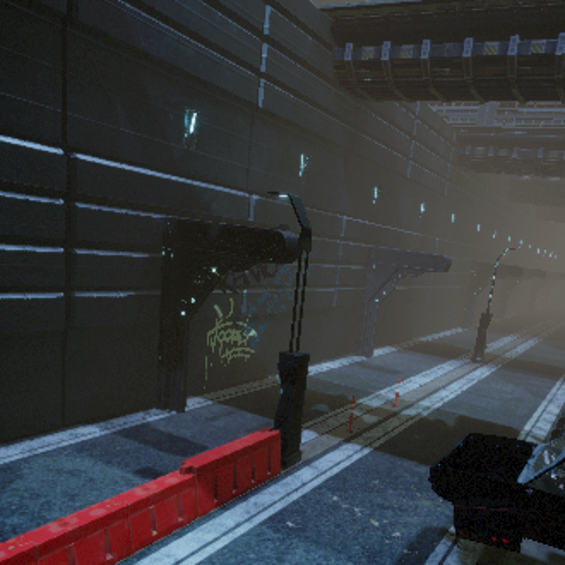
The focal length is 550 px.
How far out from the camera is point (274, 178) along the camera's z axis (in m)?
18.4

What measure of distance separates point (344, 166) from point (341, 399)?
9.58 meters

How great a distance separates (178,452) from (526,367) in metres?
20.6

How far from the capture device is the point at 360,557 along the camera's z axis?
805cm

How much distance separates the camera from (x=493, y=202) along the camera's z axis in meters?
42.0

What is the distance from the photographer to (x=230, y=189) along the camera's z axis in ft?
55.9

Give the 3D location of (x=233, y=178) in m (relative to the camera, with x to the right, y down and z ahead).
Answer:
(-1.28, -2.79, 16.78)

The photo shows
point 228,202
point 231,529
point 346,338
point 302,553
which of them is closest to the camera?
point 302,553

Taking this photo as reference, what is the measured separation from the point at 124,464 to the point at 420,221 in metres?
22.8

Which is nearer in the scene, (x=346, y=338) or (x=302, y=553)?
(x=302, y=553)

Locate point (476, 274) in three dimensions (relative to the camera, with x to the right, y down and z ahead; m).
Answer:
(14.21, -0.43, 39.10)

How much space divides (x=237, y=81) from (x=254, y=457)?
10.4 m

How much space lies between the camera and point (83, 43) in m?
12.5

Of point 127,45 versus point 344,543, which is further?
point 127,45

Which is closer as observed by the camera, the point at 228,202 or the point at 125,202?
the point at 125,202

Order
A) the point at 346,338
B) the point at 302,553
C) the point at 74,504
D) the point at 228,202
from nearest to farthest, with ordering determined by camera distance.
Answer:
the point at 302,553 < the point at 74,504 < the point at 228,202 < the point at 346,338

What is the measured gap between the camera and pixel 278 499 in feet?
32.5

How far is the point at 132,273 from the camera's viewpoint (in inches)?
542

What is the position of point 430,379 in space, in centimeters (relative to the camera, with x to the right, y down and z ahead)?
(610, 399, 2154)

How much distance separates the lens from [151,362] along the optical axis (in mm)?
14787

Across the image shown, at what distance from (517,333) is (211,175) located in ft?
106

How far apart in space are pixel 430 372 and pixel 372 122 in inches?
411

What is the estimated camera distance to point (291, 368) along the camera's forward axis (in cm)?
1123
